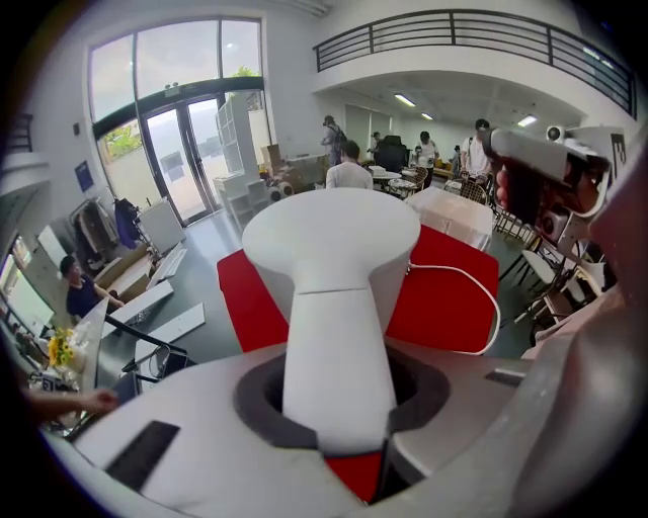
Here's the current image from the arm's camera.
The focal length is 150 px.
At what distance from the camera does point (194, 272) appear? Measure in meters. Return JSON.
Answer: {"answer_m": 1.29}
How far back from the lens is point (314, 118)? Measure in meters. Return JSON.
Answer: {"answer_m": 2.60}
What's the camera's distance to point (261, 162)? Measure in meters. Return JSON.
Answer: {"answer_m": 2.60}
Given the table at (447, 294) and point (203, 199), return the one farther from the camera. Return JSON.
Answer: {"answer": "point (203, 199)"}
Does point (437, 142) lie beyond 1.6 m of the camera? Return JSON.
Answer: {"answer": true}
